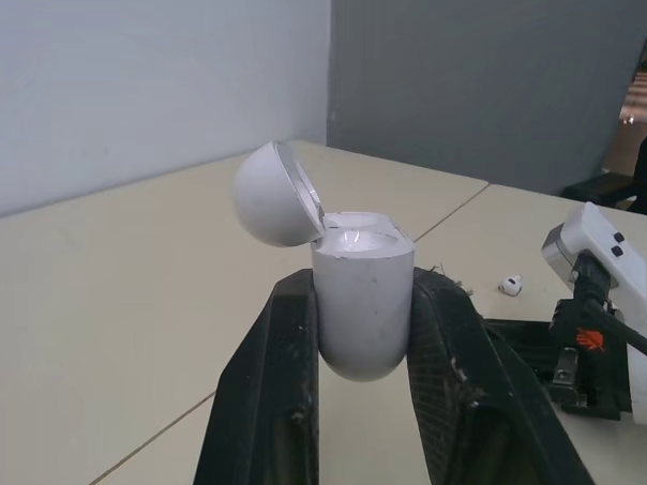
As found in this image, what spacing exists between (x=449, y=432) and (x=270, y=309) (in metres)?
0.036

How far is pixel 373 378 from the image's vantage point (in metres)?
0.084

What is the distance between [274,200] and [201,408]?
0.192m

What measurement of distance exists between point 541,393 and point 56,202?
592 mm

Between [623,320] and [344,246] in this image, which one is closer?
[344,246]

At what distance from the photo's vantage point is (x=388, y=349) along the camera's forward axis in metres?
0.080

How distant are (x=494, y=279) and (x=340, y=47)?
23.82 inches

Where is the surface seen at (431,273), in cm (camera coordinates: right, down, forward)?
(2.3, 0.7, 8.9)

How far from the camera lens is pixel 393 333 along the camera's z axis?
0.079 metres

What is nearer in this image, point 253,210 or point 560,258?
point 253,210

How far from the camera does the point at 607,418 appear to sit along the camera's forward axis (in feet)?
0.678

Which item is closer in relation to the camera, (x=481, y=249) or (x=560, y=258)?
(x=560, y=258)

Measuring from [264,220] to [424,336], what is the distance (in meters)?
0.036

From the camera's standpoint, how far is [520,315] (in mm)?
309

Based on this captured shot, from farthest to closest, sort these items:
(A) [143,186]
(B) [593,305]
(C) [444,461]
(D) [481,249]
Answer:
(A) [143,186]
(D) [481,249]
(B) [593,305]
(C) [444,461]

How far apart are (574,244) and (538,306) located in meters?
0.147

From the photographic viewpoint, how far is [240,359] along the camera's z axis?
0.217 feet

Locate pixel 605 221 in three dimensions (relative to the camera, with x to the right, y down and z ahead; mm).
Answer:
(136, -10, 200)

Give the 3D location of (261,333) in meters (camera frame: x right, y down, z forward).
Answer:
(-0.010, 0.015, 0.071)

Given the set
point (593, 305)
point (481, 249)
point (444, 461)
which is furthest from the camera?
point (481, 249)

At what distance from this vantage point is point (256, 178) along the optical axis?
0.257 ft

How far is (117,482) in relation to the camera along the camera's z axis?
0.193 metres

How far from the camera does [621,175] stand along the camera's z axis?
0.862 m
